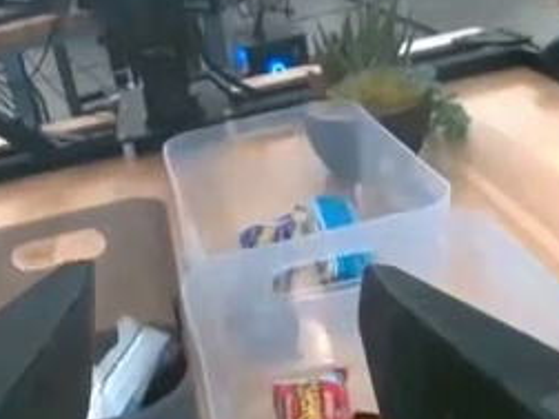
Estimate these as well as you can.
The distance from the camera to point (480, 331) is 8.7 centimeters.
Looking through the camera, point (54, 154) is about 73.6 centimeters away.
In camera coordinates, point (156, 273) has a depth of 43.2 centimeters.
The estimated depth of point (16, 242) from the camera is 41.1 centimeters.
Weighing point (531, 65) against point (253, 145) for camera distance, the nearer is point (253, 145).
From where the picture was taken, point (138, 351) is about 34.7 centimeters away.
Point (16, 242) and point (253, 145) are 24.9 centimeters apart.
